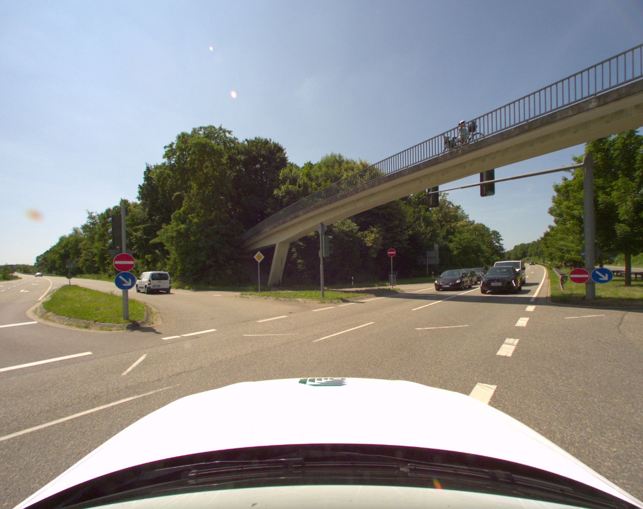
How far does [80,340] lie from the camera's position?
7.11 meters

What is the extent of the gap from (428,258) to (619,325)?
38.6 meters

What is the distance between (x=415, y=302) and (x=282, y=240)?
644 inches

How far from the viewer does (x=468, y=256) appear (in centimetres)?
6343

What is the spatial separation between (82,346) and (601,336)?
11.2 m

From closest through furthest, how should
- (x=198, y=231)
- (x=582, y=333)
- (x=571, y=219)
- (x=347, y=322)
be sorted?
(x=582, y=333) < (x=347, y=322) < (x=571, y=219) < (x=198, y=231)

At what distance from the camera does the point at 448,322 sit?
812cm

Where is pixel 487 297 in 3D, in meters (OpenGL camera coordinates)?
(8.14, -2.09, -14.15)

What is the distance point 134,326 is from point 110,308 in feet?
15.2

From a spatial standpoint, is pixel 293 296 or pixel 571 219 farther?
pixel 571 219

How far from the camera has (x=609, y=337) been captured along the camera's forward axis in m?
5.75

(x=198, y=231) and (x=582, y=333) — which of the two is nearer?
(x=582, y=333)

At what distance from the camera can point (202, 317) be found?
418 inches

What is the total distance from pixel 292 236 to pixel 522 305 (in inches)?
721

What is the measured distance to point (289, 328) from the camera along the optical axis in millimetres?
8108

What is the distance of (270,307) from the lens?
1322 centimetres

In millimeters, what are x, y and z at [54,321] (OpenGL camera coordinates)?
(-9694, -2398, -10237)

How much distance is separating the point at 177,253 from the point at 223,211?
697 centimetres

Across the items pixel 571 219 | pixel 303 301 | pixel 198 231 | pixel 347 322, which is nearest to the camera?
pixel 347 322

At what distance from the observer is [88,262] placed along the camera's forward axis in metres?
72.8

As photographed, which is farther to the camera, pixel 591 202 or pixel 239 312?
pixel 591 202

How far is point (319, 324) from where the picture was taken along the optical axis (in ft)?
28.0

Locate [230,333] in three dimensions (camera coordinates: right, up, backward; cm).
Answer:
(-252, -215, -788)
